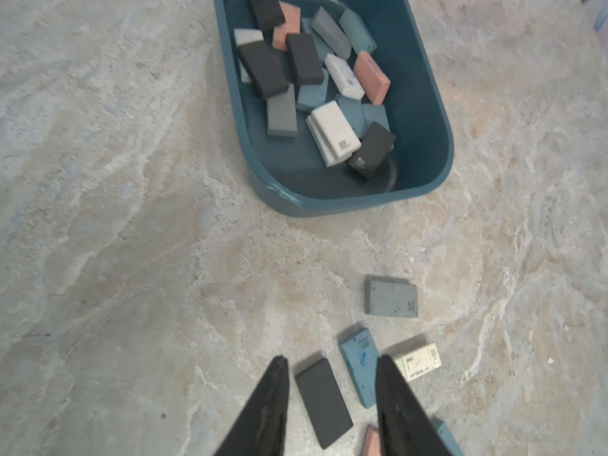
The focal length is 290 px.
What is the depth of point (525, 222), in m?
0.326
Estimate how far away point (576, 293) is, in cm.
32.2
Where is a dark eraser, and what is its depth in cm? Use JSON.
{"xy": [329, 417], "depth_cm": 19.5}
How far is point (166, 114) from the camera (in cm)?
22.2
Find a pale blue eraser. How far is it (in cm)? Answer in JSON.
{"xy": [358, 349], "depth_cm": 21.3}
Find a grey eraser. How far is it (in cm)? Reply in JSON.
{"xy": [389, 298], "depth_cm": 23.3}
